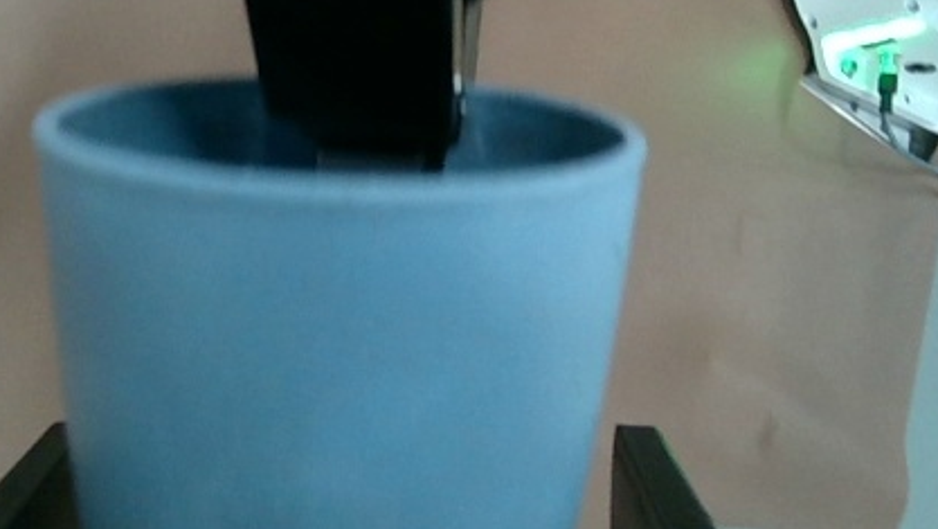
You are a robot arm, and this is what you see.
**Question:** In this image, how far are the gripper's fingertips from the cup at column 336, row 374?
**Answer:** 6.7cm

